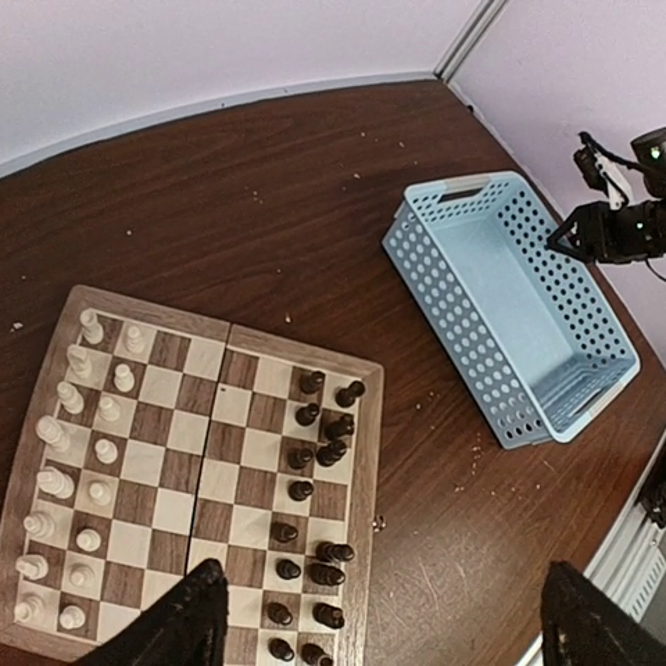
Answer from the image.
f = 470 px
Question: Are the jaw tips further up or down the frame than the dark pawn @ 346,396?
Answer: In the frame, the jaw tips appear further down.

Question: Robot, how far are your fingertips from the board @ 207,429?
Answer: Roughly 28 centimetres.

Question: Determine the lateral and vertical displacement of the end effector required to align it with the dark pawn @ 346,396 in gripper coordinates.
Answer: In gripper coordinates, pointing the fingers straight at the dark pawn @ 346,396 calls for a shift of 3 centimetres to the left and 11 centimetres down.

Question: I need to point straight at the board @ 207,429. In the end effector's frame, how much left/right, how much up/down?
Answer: To center the board @ 207,429 on the tool axis, the gripper moves 14 centimetres to the left and 11 centimetres down.

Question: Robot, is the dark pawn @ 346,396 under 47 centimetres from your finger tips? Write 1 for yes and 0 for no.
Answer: 1

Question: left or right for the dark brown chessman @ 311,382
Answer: The dark brown chessman @ 311,382? left.

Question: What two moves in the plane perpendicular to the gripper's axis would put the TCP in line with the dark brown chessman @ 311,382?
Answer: Go 6 centimetres to the left and 9 centimetres down.

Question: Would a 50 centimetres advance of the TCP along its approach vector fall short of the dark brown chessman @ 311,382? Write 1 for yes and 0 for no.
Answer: 0

